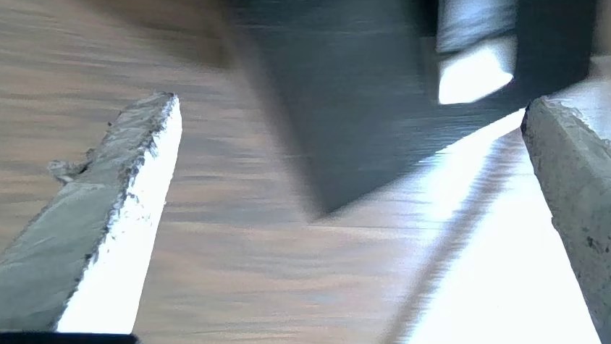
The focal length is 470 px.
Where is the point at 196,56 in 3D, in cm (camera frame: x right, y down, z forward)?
(-7.2, -7.7, 30.3)

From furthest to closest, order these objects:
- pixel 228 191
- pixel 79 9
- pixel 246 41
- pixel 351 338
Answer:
pixel 351 338
pixel 228 191
pixel 79 9
pixel 246 41

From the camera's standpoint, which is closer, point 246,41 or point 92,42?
point 246,41

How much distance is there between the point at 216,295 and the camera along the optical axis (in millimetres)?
431

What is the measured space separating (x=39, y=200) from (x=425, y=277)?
1.329 ft

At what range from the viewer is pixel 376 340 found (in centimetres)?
58.3

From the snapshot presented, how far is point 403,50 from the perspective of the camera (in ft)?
0.611

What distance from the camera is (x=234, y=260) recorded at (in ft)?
1.364

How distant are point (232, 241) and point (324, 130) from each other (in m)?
0.235

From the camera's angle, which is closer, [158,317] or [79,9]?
[79,9]

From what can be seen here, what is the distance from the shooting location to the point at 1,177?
0.301 meters

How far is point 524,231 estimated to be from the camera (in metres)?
0.567

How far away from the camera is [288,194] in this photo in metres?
0.398

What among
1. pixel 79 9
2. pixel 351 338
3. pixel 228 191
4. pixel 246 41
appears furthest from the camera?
pixel 351 338

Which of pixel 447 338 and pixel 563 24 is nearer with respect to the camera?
pixel 563 24

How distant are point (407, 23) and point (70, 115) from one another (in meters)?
0.224

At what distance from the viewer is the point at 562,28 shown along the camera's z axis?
0.701 feet

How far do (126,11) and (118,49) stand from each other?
0.024 meters

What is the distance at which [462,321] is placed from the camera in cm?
63.5

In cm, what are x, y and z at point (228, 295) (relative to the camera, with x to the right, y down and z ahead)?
(-7.1, 11.4, 43.7)

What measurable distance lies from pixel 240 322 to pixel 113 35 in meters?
0.301

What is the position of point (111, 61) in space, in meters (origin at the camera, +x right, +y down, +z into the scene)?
(-0.121, -0.069, 0.286)

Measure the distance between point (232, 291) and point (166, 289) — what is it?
62 mm
